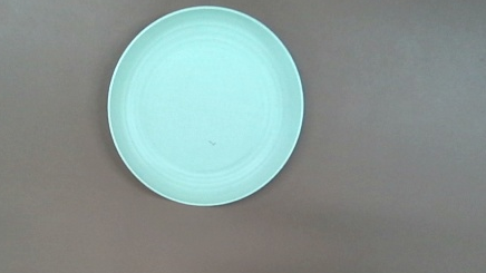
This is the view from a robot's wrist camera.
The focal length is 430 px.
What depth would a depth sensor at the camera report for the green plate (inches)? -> 20.1
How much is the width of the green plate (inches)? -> 9.0
